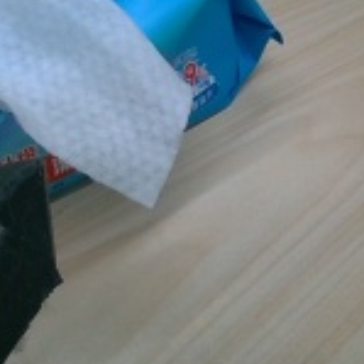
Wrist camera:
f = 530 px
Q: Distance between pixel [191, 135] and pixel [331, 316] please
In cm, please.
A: 8.4 cm
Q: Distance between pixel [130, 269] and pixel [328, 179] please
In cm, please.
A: 7.6 cm
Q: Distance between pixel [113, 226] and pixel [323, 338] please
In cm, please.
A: 7.5 cm
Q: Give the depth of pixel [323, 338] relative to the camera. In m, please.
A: 0.152 m
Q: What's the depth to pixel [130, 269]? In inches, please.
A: 6.6 in
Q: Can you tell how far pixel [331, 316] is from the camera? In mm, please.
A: 156 mm
